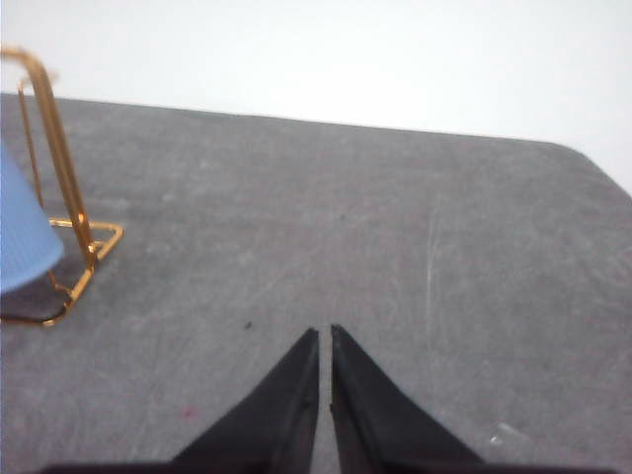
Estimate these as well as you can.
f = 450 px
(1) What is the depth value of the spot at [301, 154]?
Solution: Roughly 0.602 metres
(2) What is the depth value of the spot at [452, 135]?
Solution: Roughly 0.714 metres
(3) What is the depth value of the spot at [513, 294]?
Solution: Roughly 0.391 metres
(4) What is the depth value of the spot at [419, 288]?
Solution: Roughly 0.386 metres
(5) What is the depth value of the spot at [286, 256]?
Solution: Roughly 0.409 metres
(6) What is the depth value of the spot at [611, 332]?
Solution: Roughly 0.361 metres
